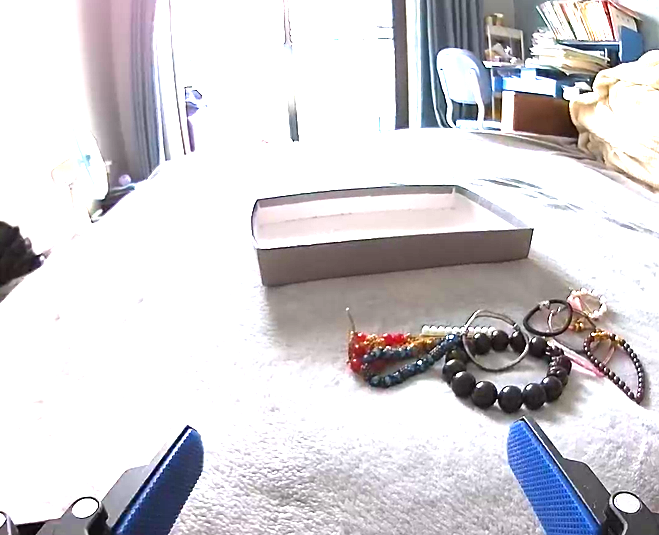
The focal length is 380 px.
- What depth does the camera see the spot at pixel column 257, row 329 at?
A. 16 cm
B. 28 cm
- B
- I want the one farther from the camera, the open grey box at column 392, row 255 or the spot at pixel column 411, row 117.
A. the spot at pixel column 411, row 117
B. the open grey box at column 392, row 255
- A
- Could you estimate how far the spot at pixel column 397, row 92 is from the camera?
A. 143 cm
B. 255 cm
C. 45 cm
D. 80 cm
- B
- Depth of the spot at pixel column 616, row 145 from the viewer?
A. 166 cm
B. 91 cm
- B
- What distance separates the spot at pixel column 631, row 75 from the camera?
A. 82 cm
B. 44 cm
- A
